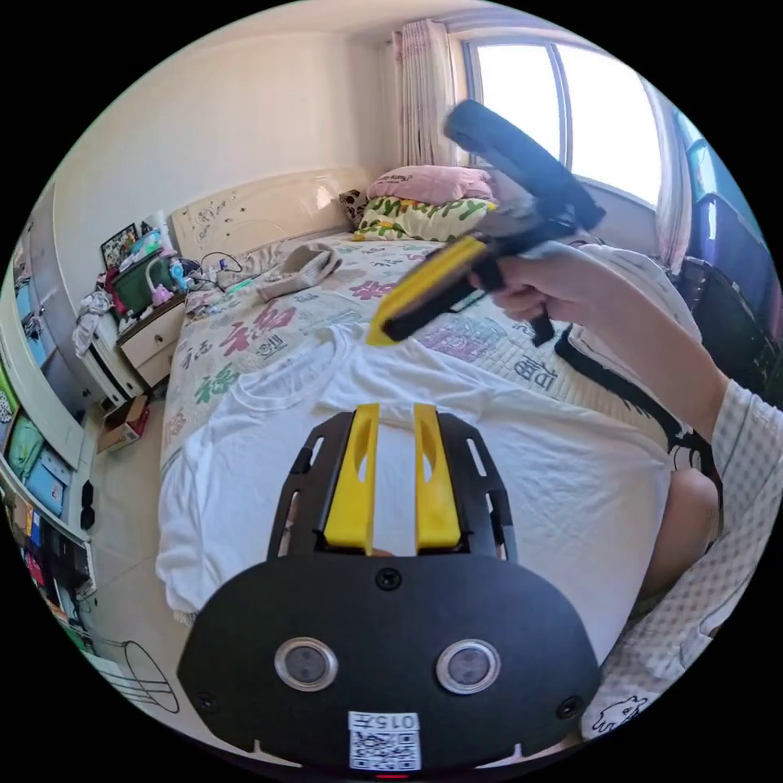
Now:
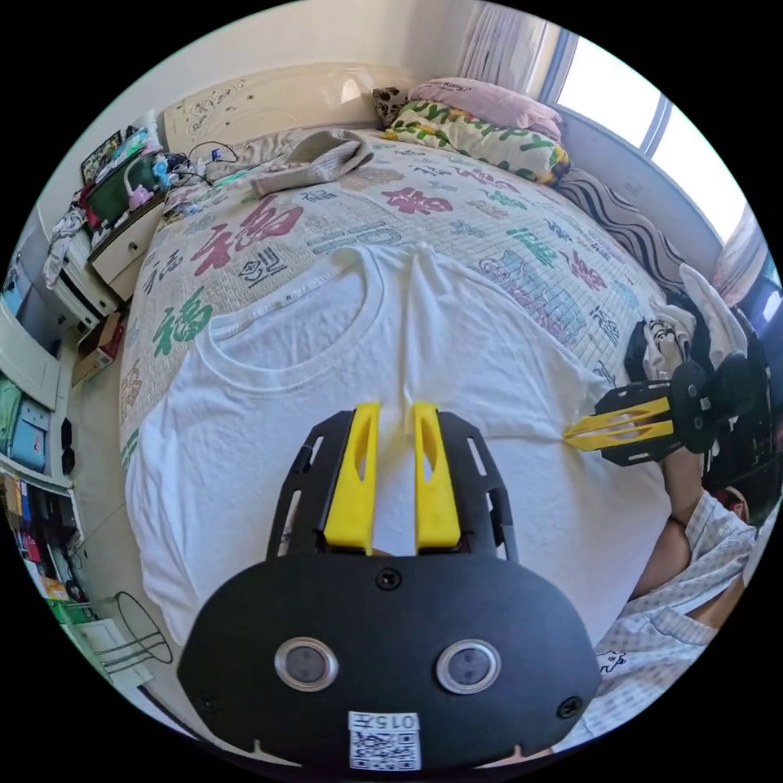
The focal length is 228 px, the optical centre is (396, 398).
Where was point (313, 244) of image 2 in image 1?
[303, 329]
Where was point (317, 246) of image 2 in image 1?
[306, 330]
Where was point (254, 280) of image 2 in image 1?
[267, 354]
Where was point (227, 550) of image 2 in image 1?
[236, 506]
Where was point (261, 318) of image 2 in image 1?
[272, 373]
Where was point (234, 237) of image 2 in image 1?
[250, 331]
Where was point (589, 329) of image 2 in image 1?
[512, 337]
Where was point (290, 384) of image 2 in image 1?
[289, 404]
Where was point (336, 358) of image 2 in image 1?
[318, 386]
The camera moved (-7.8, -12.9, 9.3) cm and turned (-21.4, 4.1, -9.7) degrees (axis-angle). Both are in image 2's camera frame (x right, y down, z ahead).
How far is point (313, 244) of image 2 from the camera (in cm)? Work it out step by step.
In image 1: (303, 329)
Lens distortion: too large to triangulate
Depth ≈ 29.2 cm
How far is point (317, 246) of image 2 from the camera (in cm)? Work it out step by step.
In image 1: (306, 330)
Lens distortion: too large to triangulate
Depth ≈ 29.0 cm
